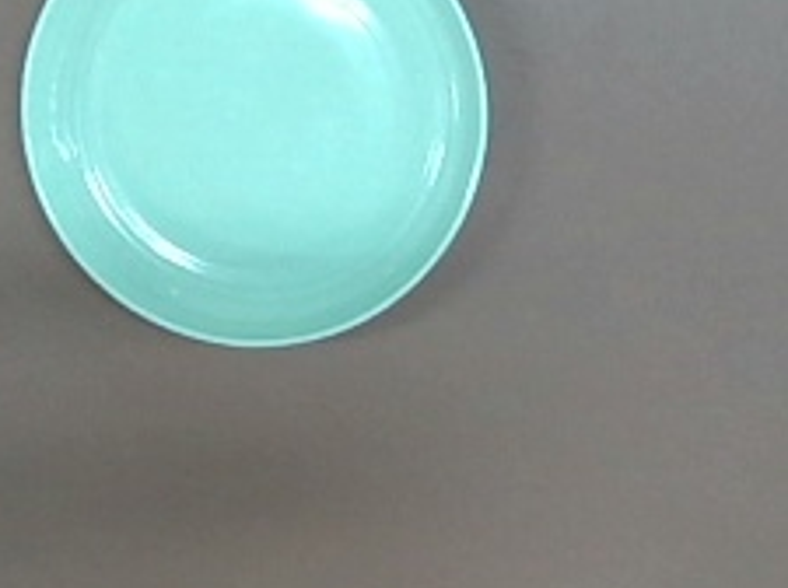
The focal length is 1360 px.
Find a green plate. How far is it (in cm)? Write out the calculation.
Position in the image: (253, 68)
Opposite edges: (22, 112), (485, 112)
Apparent size = 485 - 22 = 463 px
Actual size ≈ 19.7 cm
Depth = focal length * actual size / apparent size = 1360 * 19.7 / 463 = 57.9 cm
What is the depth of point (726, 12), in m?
0.584
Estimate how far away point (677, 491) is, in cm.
62.6
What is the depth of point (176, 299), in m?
0.598
